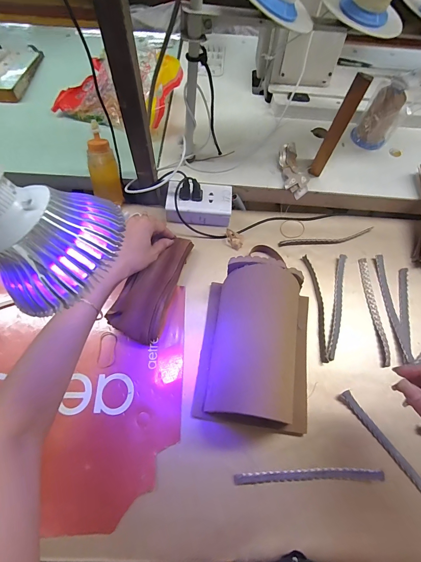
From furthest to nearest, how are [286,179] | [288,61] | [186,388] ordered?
1. [288,61]
2. [286,179]
3. [186,388]

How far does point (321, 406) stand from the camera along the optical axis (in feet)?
1.381

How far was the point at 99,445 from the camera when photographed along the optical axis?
0.386m

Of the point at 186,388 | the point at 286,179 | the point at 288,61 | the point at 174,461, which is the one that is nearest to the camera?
the point at 174,461

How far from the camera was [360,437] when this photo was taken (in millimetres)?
407

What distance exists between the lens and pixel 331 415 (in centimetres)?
41.8

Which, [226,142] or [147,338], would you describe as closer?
[147,338]

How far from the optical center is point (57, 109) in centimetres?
60.2

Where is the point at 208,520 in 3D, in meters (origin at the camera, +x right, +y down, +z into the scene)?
(-0.003, 0.296, 0.355)

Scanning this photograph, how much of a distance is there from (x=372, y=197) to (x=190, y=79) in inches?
15.41

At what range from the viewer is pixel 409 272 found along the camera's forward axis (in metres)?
0.512

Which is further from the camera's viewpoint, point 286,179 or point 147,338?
point 286,179

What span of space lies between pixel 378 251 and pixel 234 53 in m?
0.620

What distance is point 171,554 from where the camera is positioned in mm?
337

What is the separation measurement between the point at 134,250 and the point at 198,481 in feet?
1.042

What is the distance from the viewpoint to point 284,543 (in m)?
0.351

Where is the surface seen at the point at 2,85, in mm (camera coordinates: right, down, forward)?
(-450, -422, 619)

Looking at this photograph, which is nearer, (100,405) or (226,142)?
(100,405)

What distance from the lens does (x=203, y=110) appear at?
0.542 metres

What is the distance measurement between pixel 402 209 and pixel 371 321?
24.1 centimetres

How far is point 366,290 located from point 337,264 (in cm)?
6.5

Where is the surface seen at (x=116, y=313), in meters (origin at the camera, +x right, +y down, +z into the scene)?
(-0.137, 0.047, 0.419)

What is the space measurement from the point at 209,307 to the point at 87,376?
0.210 m
